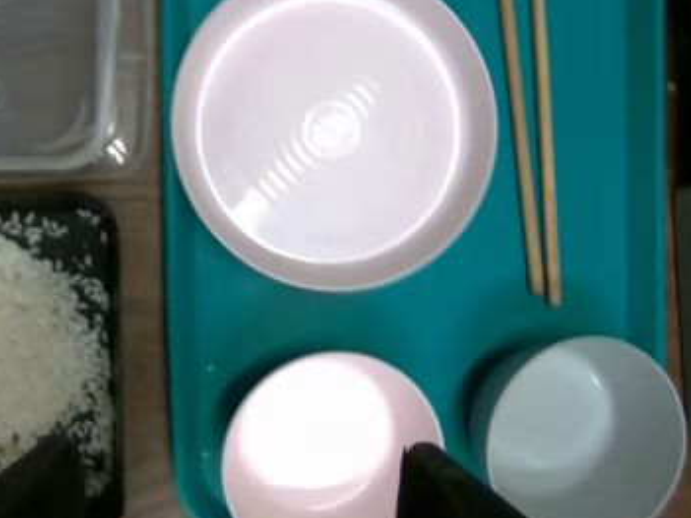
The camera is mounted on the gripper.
- the point at <103, 316> depth from viewpoint (mm): 350
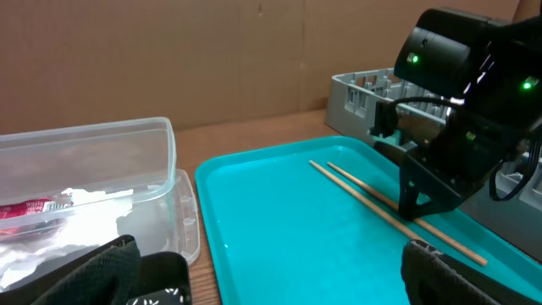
- the point at <338, 18> depth from viewpoint (mm): 602
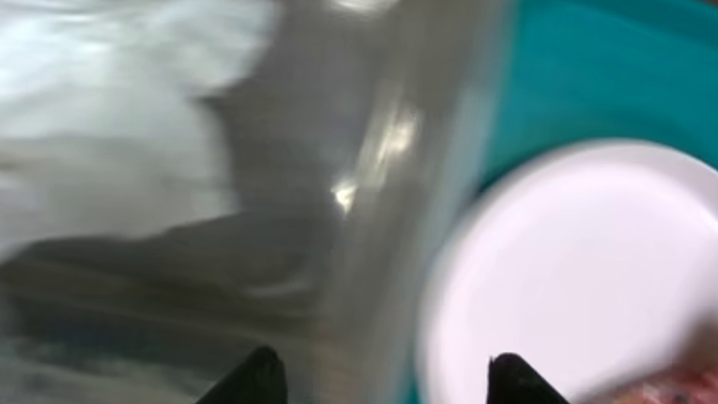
- the point at <80, 255> depth from viewpoint (mm): 246
